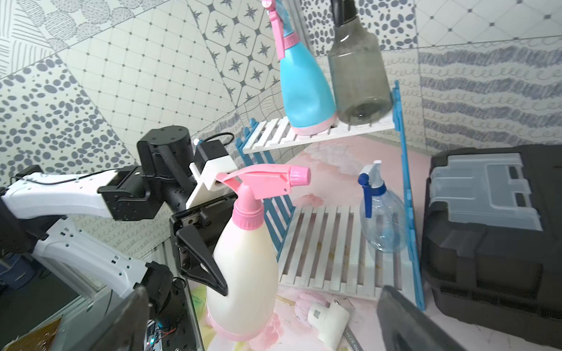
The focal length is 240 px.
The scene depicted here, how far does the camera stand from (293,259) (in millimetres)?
575

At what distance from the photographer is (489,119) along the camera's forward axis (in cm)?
55.5

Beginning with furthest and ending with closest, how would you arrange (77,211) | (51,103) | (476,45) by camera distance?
(51,103), (476,45), (77,211)

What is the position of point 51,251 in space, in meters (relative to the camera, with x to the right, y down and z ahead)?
(-0.424, 0.131, 0.418)

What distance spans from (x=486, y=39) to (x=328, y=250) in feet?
1.600

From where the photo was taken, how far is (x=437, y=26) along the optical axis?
1.727ft

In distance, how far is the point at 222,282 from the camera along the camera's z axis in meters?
0.250

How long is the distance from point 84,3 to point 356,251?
82.9 centimetres

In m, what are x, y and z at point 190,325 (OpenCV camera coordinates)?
(-0.209, 0.318, 0.553)

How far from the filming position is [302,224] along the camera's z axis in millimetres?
642

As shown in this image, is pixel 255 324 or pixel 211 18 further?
pixel 211 18

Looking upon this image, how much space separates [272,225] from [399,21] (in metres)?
0.542

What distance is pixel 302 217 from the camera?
0.666 meters

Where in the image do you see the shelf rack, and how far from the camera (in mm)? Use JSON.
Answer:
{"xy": [320, 247], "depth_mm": 573}

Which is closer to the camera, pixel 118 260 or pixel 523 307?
pixel 523 307

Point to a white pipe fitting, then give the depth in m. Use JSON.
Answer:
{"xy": [328, 323], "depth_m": 0.432}

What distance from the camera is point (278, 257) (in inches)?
23.25

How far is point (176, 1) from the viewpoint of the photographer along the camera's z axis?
627 millimetres

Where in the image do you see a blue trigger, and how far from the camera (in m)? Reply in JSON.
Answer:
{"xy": [383, 221], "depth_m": 0.465}

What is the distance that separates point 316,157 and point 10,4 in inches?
34.68
